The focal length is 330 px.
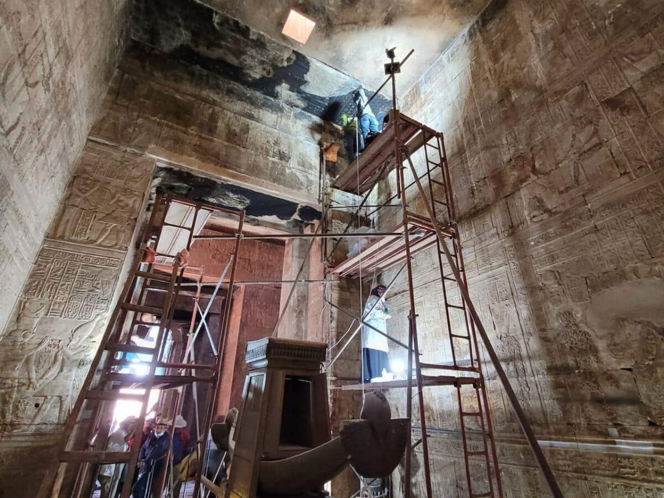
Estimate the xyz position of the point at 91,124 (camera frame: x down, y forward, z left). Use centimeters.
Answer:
(-184, 490, 354)

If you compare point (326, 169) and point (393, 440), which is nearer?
point (393, 440)

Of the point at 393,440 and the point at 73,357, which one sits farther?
the point at 73,357

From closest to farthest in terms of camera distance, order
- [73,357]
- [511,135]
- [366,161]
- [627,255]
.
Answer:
[627,255] → [73,357] → [511,135] → [366,161]

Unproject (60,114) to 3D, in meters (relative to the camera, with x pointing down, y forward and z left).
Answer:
(-1.50, 3.71, 3.03)

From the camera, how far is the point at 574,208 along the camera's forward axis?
3633 millimetres

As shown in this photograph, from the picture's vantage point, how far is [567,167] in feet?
12.5

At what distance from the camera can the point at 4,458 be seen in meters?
3.27

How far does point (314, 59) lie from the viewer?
6.59 m

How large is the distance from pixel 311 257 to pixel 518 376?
156 inches

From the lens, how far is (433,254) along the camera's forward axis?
502cm

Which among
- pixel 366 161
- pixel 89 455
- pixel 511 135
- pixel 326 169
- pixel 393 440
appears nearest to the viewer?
pixel 393 440

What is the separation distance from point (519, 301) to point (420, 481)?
2645 millimetres

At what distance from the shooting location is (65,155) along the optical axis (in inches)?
164

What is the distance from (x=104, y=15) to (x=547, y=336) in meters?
6.65

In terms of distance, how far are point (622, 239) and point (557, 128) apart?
159 cm

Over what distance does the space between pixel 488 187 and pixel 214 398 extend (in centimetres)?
423

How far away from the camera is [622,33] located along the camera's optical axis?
12.2 ft

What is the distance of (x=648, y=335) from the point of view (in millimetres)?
2900

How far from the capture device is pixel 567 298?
3494 mm

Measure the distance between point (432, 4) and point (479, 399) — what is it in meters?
6.25

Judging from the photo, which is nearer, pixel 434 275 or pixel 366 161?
pixel 434 275

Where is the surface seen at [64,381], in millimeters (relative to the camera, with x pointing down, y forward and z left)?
(1478, 3709, 2984)
